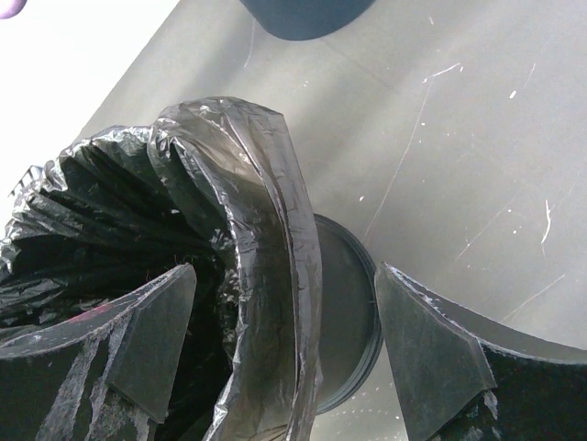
Operator: How far is pixel (116,30) to pixel (335,280), in centimeters? Round it.
Robot: It's about 60 centimetres.
Operator: How far does the camera sit from pixel (459,51), in centimeters? Round it.
Robot: 40 centimetres or so.
Operator: Report the depth value at pixel (122,395). Answer in centimeters. Round it.
Robot: Roughly 9 centimetres from the viewpoint.
Operator: What is the distance between the camera and pixel (522,89), in centimeters? Round it.
Robot: The camera is 36 centimetres from pixel (522,89).
Operator: Which is the more faraway one, pixel (182,169) or pixel (32,329)?
Robot: pixel (32,329)
Operator: How do pixel (116,30) and pixel (335,280) compare, which is closer to the camera?
Robot: That's pixel (335,280).
